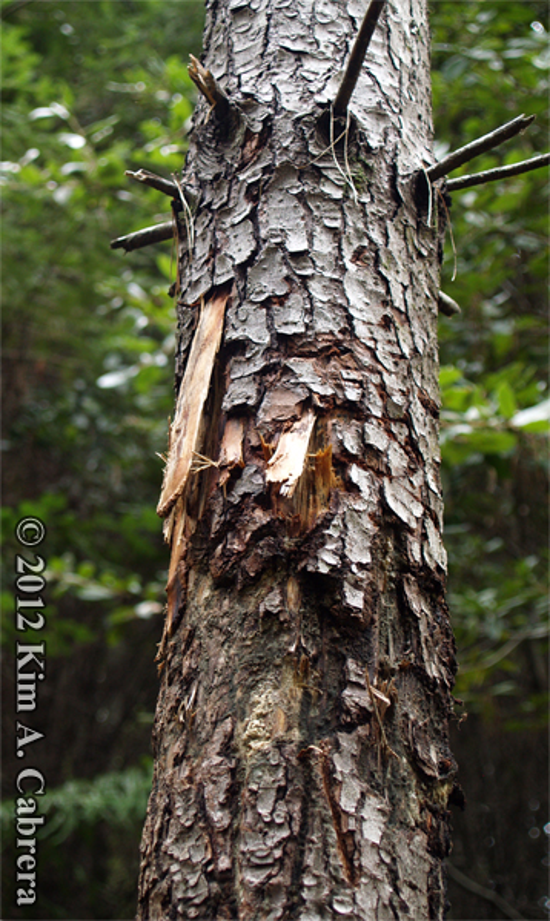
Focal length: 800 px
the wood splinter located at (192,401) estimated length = 21.9 cm
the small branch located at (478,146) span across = 1.3 cm
